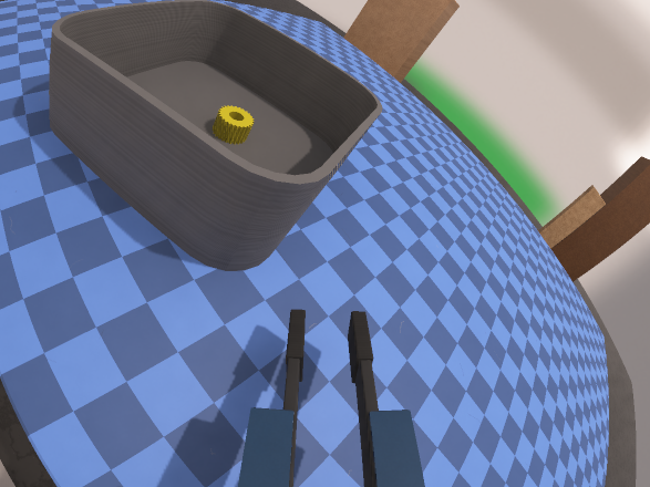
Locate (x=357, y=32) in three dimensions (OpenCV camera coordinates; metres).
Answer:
(0.247, -1.481, 1.943)

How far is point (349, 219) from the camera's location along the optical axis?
252 millimetres

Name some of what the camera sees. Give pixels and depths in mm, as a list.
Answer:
- bin (195, 81): 255 mm
- gear (230, 126): 217 mm

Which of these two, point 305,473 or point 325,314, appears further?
point 325,314

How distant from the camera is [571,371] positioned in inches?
13.10

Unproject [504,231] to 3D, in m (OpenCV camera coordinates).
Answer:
(0.272, -0.017, 0.440)

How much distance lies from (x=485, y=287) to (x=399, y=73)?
2.044 meters

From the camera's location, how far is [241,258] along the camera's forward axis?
16.4 cm

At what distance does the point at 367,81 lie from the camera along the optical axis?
517 millimetres

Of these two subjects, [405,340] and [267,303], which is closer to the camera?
[267,303]

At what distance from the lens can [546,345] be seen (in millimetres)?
323

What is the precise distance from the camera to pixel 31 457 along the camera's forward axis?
1.351 ft

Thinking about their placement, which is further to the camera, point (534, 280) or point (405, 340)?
point (534, 280)

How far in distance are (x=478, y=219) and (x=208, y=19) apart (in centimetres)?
40.0

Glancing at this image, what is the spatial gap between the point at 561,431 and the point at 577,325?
0.263 m

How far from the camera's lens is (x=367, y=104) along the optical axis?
256 mm

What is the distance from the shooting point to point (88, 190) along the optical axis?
5.80 inches

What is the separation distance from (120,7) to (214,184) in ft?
0.569
